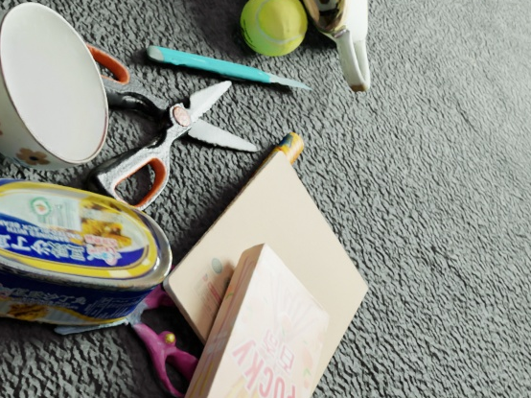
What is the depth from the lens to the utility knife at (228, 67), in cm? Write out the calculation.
Edges: (145, 51), (309, 87)
Physical size across the view: about 15.5 cm
Size in the image = sqrt((309 - 145)^2 + (87 - 51)^2) = 168 px
Focal length: about 880 px
Depth = focal length * physical size / size in the image = 880 * 15.5 / 168 = 81.2 cm
